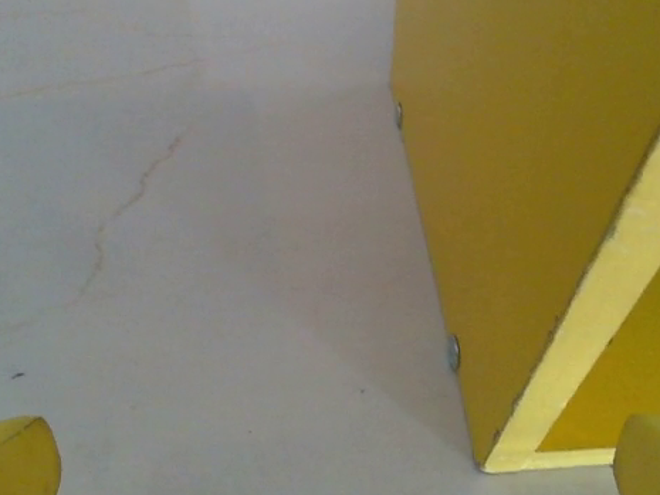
Camera distance of the surface at 149,60, in centimeters? Just the number.

30.6

How far away does the surface at 503,68 sit from the point where this was shot, in centimeters? Just the number.

12.2

Estimate depth: the surface at 97,114. I need it in centimeters. Just the number.

27.3

Kindly provide the distance between the surface at 97,114 and the surface at 33,182. I need it in centimeters. Just the number.

5.2

Are the camera and the surface at 305,148 separated by more than 40 centimetres?

no

From where the camera stands, is the surface at 435,271 or the surface at 33,182 closer?

surface at 435,271

